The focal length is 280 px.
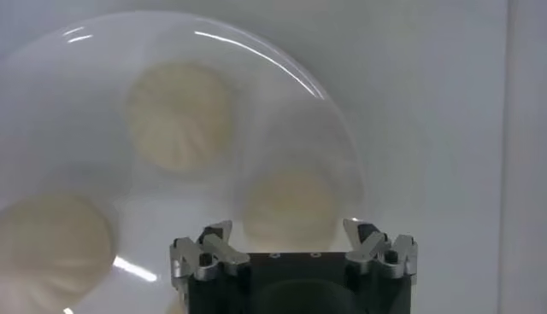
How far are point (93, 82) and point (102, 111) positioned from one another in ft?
0.071

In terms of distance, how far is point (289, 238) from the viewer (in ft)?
0.858

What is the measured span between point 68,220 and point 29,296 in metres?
0.060

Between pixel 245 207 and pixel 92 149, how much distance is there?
13.0 centimetres

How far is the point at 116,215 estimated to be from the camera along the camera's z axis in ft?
0.718

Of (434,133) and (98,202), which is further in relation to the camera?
(434,133)

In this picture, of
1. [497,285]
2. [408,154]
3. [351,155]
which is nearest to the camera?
[351,155]

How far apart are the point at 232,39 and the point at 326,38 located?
0.092 meters

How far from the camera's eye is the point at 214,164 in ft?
0.769

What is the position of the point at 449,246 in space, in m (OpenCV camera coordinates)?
(0.183, 0.088, 0.294)

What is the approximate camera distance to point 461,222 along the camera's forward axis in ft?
0.972

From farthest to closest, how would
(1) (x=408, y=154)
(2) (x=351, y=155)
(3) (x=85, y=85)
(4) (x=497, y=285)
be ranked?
1. (4) (x=497, y=285)
2. (1) (x=408, y=154)
3. (2) (x=351, y=155)
4. (3) (x=85, y=85)

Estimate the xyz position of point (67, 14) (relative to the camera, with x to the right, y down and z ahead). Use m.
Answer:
(-0.162, -0.115, 0.216)

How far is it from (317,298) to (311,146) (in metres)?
0.141

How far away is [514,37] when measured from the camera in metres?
0.305

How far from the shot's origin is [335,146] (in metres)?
0.246

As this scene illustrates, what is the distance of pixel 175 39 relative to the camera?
215mm

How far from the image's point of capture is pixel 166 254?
0.228m

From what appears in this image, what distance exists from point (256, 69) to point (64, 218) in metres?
0.187

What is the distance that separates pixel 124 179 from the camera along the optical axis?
0.219m

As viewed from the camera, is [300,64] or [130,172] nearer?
[130,172]

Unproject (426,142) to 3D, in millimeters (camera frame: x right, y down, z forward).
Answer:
(153, -20, 285)

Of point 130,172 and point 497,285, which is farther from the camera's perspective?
point 497,285
